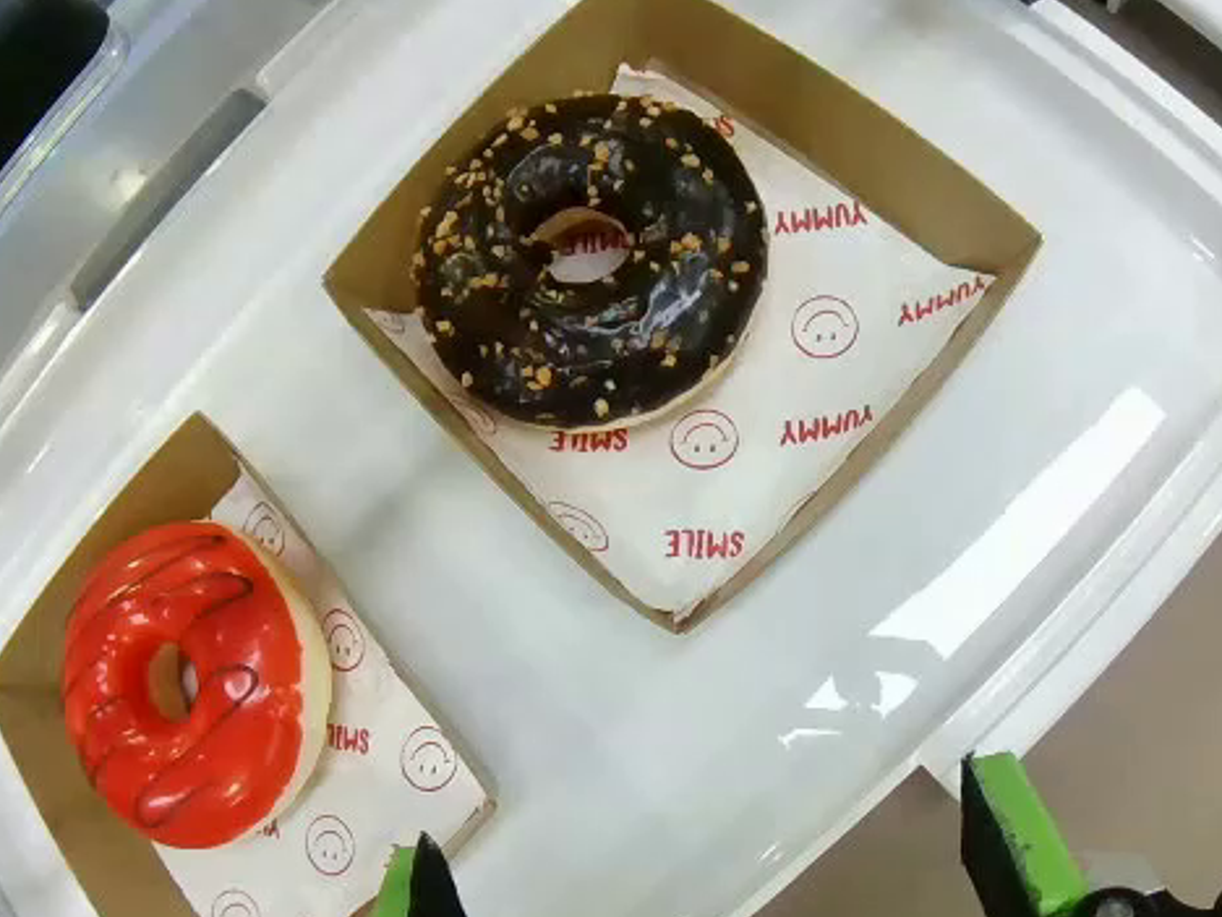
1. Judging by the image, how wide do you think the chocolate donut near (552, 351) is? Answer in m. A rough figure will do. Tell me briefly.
The span of the chocolate donut near (552, 351) from edge to edge is 0.09 m.
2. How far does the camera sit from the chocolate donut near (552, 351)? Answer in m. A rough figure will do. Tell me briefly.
The range from the camera to the chocolate donut near (552, 351) is 0.23 m.
